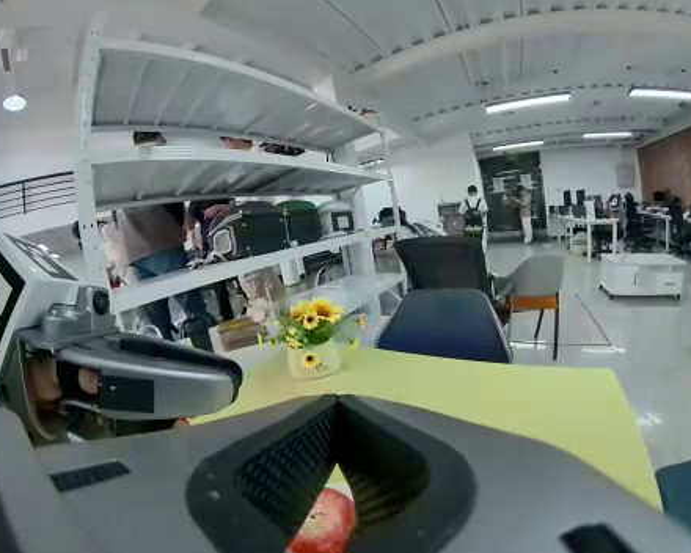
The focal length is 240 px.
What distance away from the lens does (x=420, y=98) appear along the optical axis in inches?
125.55

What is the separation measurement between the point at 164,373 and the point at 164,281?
0.715m

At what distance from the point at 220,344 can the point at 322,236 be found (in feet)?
2.698

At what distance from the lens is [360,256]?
240.9 cm

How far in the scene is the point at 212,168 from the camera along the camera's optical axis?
2.890 feet

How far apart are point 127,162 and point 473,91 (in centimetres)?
442.6

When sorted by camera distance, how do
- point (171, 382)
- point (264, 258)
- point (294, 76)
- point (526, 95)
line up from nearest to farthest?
point (171, 382) → point (264, 258) → point (294, 76) → point (526, 95)

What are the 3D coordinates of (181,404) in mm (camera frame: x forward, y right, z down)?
(101, -87, 68)

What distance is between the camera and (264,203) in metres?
1.084

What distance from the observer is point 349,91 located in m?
2.535

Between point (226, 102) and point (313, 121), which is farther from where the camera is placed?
point (313, 121)

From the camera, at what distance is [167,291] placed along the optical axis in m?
0.638

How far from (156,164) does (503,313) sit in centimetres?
191.4

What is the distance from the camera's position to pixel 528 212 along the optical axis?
4.818 metres

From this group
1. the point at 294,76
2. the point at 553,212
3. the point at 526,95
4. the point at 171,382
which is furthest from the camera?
the point at 553,212

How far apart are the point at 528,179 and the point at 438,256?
19.408 ft

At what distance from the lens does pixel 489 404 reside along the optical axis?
35.0cm

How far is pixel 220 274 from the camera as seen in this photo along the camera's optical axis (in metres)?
0.790

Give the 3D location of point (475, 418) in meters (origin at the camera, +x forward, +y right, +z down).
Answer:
(0.329, 0.215, 0.232)

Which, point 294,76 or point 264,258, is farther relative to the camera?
point 294,76

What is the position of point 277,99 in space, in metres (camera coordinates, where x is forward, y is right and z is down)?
(1.131, -0.375, -0.998)

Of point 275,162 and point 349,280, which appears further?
point 349,280

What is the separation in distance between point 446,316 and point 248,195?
1449 millimetres
